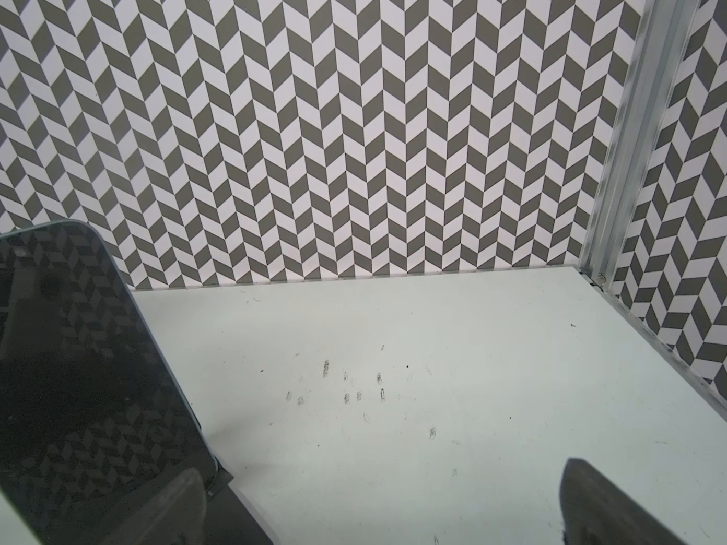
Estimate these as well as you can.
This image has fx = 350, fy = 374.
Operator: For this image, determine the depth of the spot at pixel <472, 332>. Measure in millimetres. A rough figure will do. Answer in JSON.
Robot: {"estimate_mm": 361}
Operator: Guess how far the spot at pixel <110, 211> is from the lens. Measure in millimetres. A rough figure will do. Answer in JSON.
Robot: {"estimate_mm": 458}
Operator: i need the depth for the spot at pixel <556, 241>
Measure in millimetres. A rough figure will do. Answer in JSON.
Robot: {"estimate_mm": 461}
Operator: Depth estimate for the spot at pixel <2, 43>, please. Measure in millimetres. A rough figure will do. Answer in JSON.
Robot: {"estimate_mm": 379}
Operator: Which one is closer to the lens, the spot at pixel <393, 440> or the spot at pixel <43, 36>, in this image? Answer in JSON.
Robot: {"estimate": "spot at pixel <393, 440>"}
